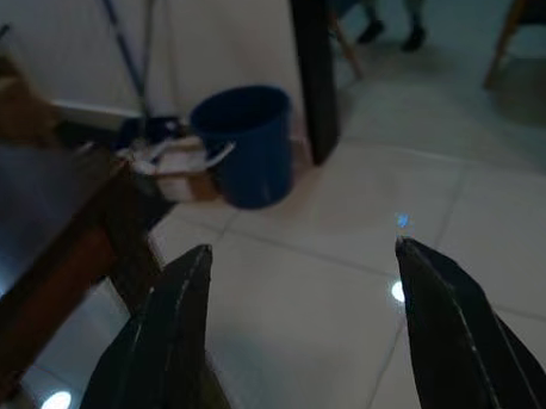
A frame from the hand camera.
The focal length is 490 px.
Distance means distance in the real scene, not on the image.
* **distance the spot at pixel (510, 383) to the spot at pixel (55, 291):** 35.1 cm
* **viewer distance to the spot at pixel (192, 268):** 9.3 cm
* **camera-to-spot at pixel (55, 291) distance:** 36.0 cm
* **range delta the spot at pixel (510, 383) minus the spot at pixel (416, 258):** -3.1 cm
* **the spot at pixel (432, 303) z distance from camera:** 9.0 cm
